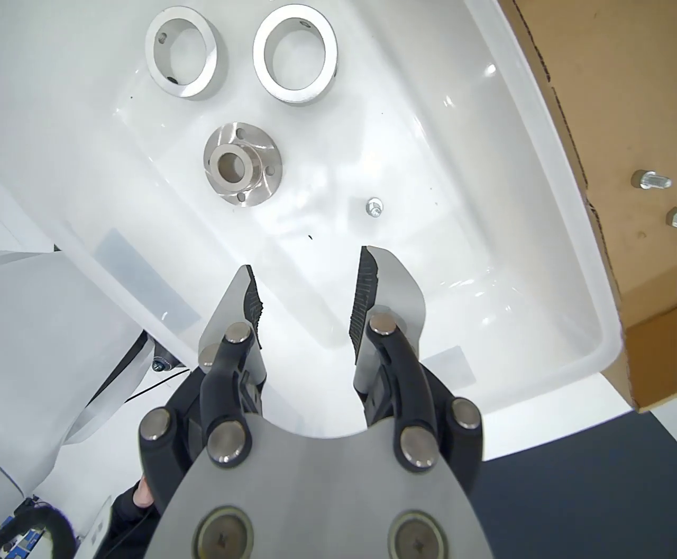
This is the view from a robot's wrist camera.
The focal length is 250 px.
From this vantage point, how far off is the small bolt located at (375, 207)?
18.8 centimetres
Find the distance between the flanged hub located at (243, 163) and the point at (65, 46).
16.2 centimetres
What distance is the point at (118, 388) from the camera at?
31.1 centimetres
how far away is the flanged hub located at (243, 163) from the camera in this shot
16.9 centimetres
Which of these is closer to the viewer: the point at (244, 418) or the point at (65, 46)?
the point at (244, 418)
Camera-to-point at (326, 335) range?
25.0 centimetres
The point at (182, 84) — depth?
15.6 centimetres
